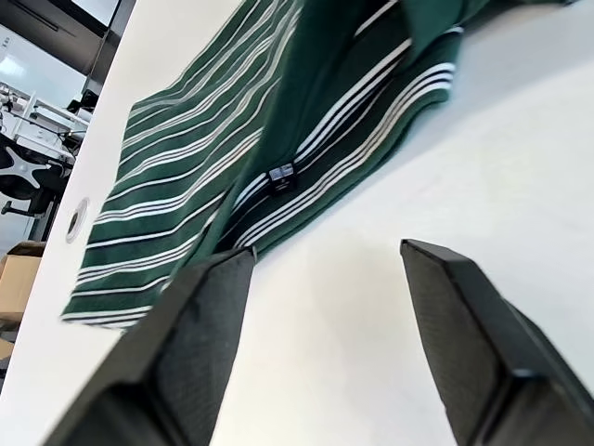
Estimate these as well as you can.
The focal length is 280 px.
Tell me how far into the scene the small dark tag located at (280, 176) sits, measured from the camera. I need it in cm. 17.1 centimeters
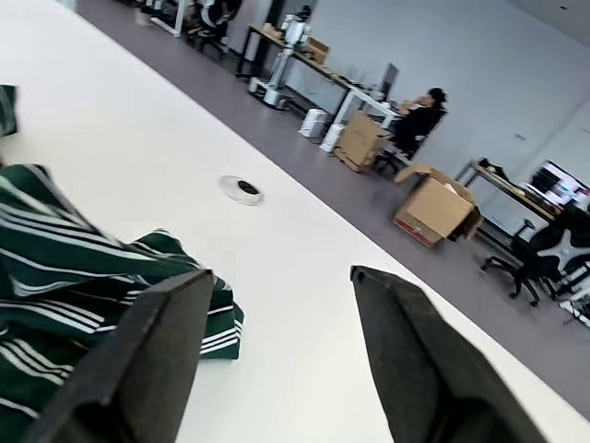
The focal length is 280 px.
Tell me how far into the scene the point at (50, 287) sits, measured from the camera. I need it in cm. 14.9 centimeters
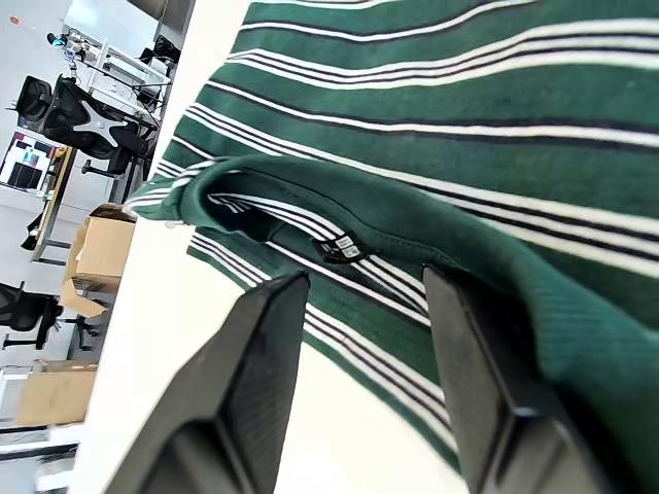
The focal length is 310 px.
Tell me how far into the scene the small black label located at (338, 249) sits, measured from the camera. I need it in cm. 13.2 centimeters
